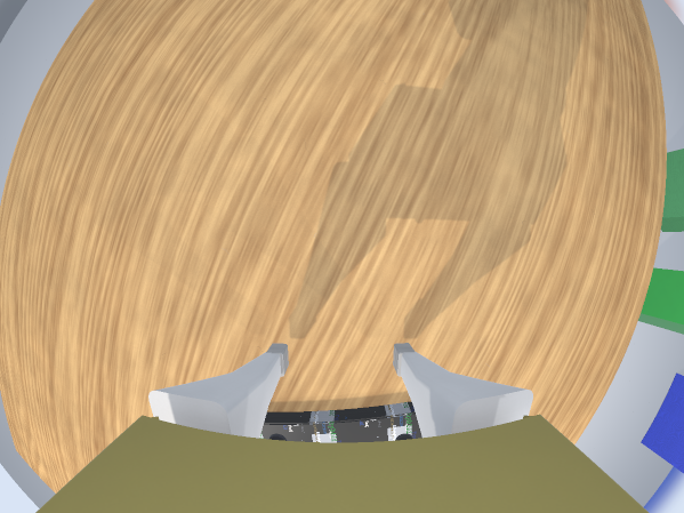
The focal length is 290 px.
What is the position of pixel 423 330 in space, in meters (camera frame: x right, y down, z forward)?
(0.052, 0.048, 0.178)

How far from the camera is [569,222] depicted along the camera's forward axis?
0.569 feet

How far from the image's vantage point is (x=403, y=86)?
0.557 ft

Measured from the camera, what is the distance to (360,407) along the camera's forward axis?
181mm

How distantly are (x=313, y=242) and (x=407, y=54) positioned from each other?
0.15m

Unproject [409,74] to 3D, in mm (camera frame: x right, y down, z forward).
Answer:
(47, -126, 169)

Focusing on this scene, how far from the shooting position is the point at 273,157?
0.17 metres

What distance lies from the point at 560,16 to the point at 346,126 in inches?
10.99

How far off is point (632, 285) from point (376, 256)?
25.8cm

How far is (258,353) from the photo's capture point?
0.18m

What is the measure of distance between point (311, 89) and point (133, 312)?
8.21 inches

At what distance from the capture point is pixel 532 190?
0.17 meters

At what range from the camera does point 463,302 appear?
17.7 centimetres

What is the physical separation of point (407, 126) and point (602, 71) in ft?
0.82

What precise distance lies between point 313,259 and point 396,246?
5.2 cm

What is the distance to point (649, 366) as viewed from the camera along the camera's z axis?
3.002ft

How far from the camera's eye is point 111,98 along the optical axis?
0.17 metres

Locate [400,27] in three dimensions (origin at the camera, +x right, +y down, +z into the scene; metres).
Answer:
(0.044, -0.172, 0.167)
